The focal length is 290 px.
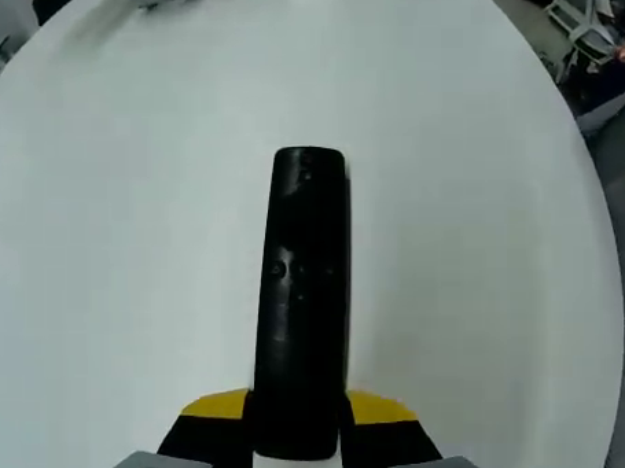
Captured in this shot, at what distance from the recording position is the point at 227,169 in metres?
0.17

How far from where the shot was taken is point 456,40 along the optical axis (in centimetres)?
22.4

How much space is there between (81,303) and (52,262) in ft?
0.16

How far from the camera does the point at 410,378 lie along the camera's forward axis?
4.93 inches

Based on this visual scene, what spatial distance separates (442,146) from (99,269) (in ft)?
0.76

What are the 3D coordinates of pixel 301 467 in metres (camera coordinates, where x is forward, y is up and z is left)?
(0.109, -0.115, 0.004)

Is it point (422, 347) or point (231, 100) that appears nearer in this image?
point (422, 347)

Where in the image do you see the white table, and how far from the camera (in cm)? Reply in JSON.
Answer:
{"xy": [122, 169], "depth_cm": 16.8}

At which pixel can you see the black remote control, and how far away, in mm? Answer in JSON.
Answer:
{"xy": [301, 299], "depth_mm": 116}

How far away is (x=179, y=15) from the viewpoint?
0.25 m

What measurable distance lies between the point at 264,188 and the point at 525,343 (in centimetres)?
17.9

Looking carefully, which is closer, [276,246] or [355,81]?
[276,246]

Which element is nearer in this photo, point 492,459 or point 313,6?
point 492,459

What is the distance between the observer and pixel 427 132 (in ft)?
0.58

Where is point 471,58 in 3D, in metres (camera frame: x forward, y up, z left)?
(0.213, 0.172, -0.156)

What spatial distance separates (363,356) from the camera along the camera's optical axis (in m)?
0.13

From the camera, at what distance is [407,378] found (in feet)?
0.41

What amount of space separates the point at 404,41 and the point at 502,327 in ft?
0.80

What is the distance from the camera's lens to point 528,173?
0.17 m
